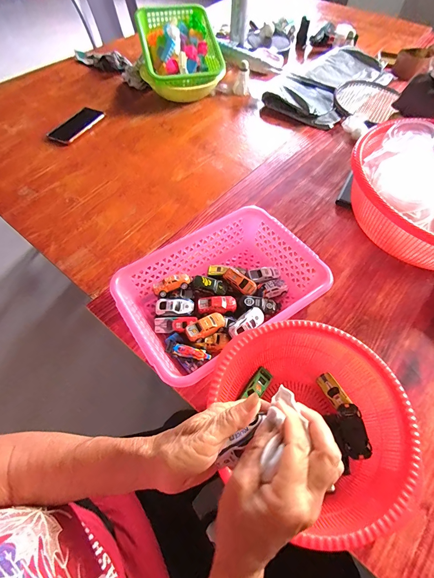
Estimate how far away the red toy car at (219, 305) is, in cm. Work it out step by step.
Edge pixels: (197, 305), (236, 304)
Real size ≈ 6.5 cm
Size in pixels = √((236 − 197)² + (305 − 304)²) = 39 px
Focal length ≈ 290 px
Depth = focal length × real size / size in pixels = 290 × 6.5 / 39 = 48.3 cm
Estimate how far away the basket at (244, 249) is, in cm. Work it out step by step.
Edge pixels: (140, 348), (298, 238)
Real size ≈ 32.3 cm
Size in pixels = √((298 − 140)² + (348 − 238)²) = 193 px
Depth = focal length × real size / size in pixels = 290 × 32.3 / 193 = 48.5 cm
